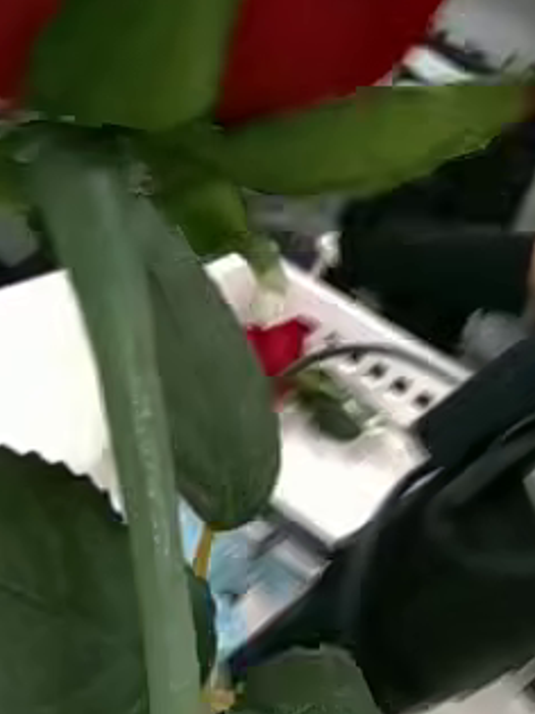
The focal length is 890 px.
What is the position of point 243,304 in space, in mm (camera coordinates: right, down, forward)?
(-23, -48, 819)

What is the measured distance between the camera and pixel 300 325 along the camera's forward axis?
807 mm

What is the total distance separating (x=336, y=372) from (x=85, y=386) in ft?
0.795

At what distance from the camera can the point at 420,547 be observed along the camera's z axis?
0.374 m

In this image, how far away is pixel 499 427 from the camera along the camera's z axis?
15.19 inches

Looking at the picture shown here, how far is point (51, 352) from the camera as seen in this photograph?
0.748 meters

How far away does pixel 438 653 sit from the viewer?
376 millimetres

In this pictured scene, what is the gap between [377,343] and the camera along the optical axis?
0.826m

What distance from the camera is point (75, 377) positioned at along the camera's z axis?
2.397 feet

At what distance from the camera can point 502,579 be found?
0.358m

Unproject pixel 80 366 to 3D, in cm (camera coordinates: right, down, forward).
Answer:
(-16.0, 0.8, 75.1)

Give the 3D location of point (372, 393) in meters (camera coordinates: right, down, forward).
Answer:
(0.097, 0.034, 0.835)

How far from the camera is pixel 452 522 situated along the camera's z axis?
370 mm
